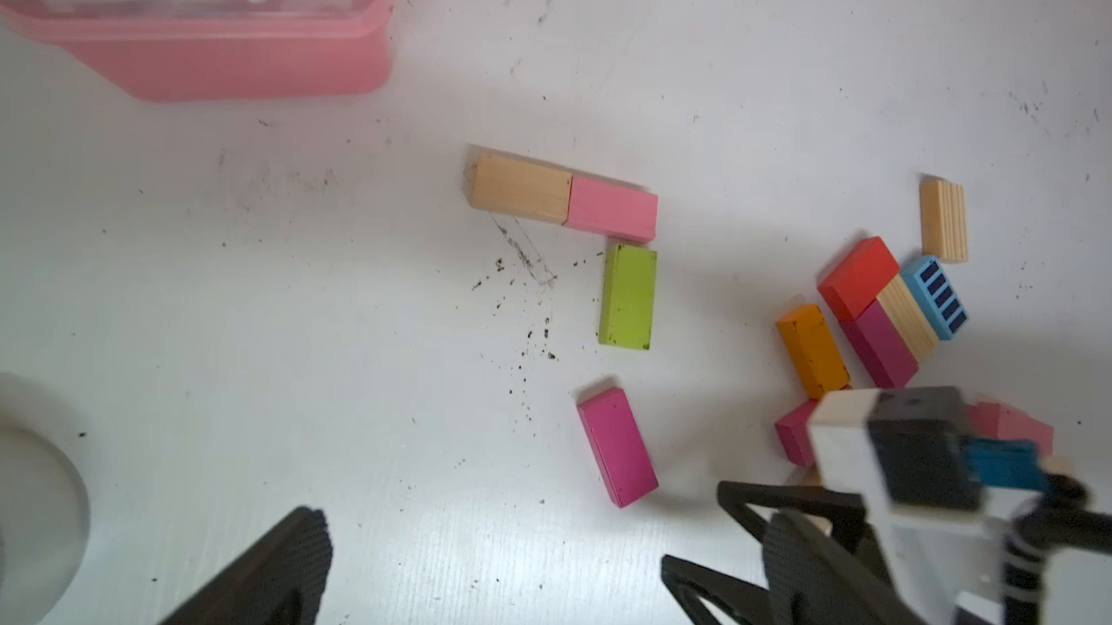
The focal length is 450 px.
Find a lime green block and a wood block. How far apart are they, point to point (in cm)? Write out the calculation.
Lime green block: at (630, 262), depth ~ 28.6 cm
Wood block: at (521, 188), depth ~ 27.4 cm
Offset across the image ~ 7.9 cm
Depth offset = 28.6 - 27.4 = 1.2 cm
Distance = sqrt(offset across the image**2 + depth offset**2) = sqrt(7.9**2 + 1.2**2) = 8.0 cm
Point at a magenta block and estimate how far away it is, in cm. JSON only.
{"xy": [887, 357], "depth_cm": 32.8}
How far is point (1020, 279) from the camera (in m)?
0.389
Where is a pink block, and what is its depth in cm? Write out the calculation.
Position in the image: (626, 467)
Opposite edges: (598, 395), (637, 498)
Size in the image = sqrt((637 - 598)**2 + (498 - 395)**2) = 110 px
Real size ~ 6.3 cm
Depth = focal length * real size / size in the image = 450 * 6.3 / 110 = 25.8 cm
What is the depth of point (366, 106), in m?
0.272
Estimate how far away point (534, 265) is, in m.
0.285
